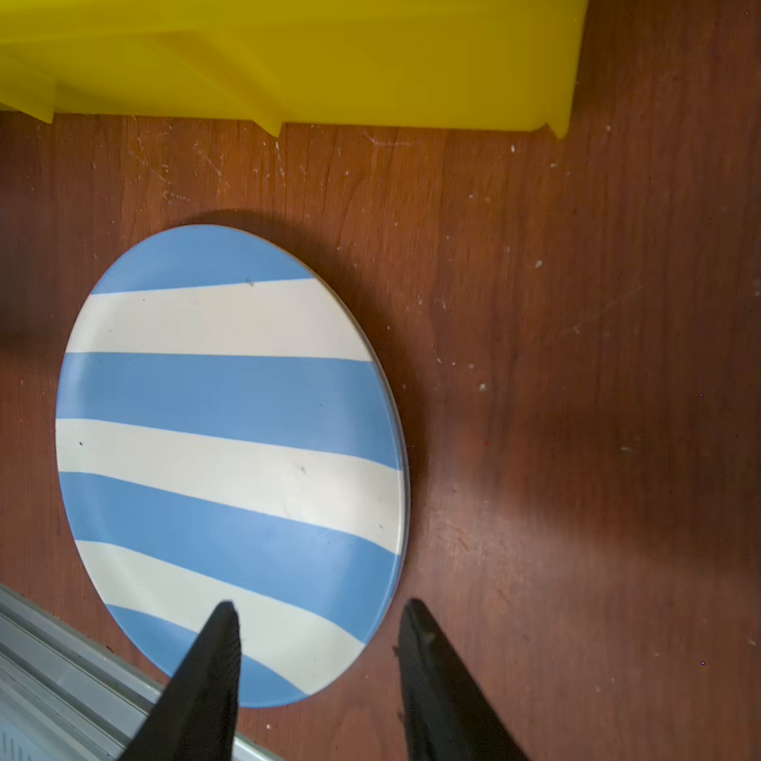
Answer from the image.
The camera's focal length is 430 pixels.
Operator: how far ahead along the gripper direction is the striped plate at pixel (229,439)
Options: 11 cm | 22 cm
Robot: 11 cm
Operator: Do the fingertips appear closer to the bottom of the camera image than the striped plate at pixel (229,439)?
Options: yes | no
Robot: yes
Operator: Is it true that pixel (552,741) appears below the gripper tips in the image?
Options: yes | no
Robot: yes
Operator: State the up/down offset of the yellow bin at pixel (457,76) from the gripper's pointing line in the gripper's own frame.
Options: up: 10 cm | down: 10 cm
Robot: up: 10 cm
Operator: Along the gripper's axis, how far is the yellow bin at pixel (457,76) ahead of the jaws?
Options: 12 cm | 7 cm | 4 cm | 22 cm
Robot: 7 cm
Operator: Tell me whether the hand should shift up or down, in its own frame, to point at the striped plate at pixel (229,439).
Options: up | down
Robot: down
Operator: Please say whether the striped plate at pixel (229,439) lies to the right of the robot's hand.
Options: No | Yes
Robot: No
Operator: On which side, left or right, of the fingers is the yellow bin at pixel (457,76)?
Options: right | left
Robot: right
